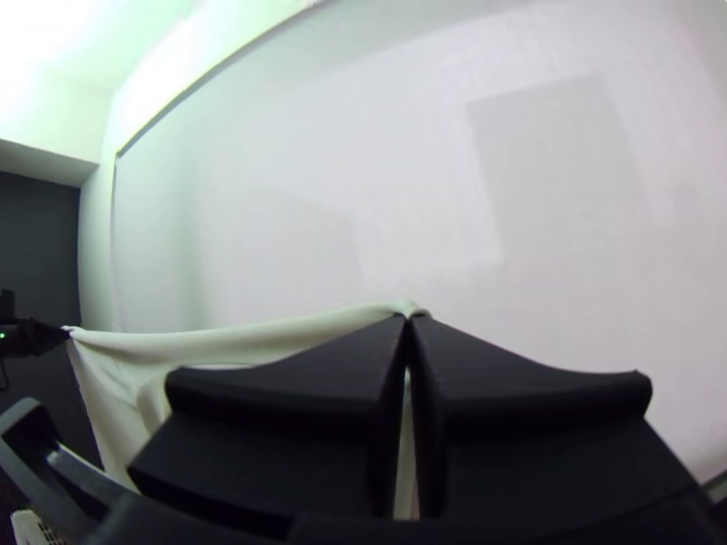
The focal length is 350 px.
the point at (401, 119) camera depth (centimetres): 54
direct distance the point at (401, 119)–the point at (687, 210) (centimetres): 49
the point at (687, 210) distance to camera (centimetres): 34
